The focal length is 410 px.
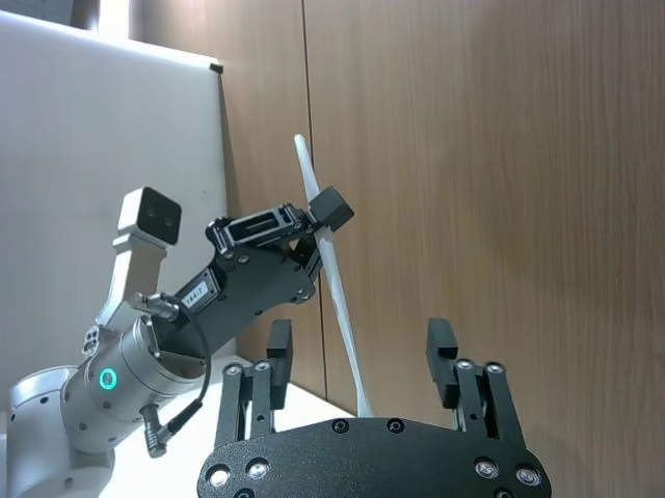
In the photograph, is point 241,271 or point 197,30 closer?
point 241,271

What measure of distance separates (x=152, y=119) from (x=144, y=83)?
69mm

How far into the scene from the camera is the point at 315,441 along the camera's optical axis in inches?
4.40

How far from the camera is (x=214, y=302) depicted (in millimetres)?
238

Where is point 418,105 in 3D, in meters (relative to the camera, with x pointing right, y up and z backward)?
(0.097, 0.167, -0.472)

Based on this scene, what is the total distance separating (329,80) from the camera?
59.7 centimetres

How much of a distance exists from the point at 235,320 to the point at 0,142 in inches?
25.46

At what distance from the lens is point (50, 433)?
0.847 ft

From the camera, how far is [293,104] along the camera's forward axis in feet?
2.231

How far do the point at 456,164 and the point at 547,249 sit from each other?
0.130m

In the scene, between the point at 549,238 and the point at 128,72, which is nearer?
the point at 549,238

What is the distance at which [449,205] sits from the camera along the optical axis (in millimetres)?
451

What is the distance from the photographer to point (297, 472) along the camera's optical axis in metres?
0.103

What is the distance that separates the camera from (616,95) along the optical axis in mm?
312

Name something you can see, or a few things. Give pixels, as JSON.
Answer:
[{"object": "straw", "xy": [335, 281]}]

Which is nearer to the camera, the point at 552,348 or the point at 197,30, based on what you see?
the point at 552,348

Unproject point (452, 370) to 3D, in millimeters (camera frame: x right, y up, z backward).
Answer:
(43, -45, -149)

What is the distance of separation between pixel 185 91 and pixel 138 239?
2.061 ft
